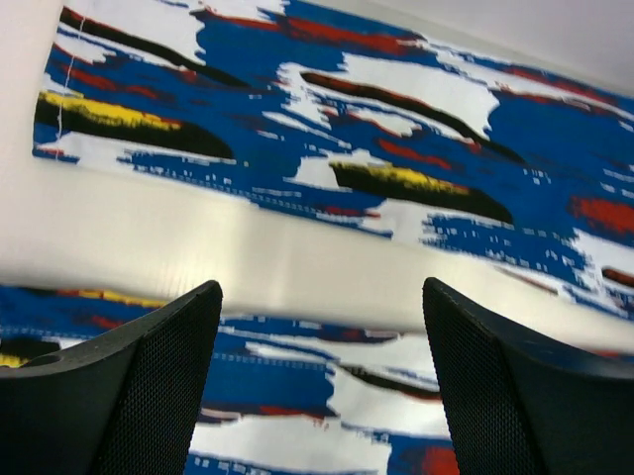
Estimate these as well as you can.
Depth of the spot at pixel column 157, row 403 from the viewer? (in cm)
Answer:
9.2 centimetres.
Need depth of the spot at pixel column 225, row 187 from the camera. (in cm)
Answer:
26.7 centimetres.
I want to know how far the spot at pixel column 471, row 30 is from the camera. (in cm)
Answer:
31.8 centimetres.
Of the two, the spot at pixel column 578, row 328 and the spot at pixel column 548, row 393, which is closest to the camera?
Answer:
The spot at pixel column 548, row 393.
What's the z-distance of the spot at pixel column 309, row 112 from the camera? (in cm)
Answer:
28.1 centimetres.
